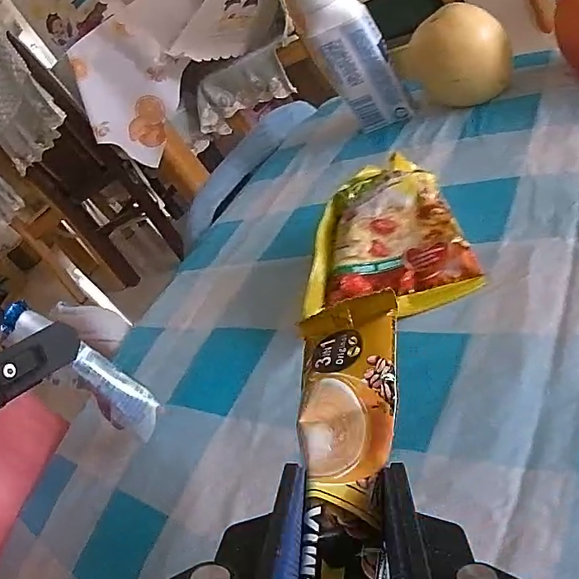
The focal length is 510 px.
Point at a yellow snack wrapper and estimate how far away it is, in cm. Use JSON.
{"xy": [386, 233], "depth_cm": 23.7}
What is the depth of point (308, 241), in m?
0.32
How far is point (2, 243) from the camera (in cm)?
283.3
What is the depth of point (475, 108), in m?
0.34
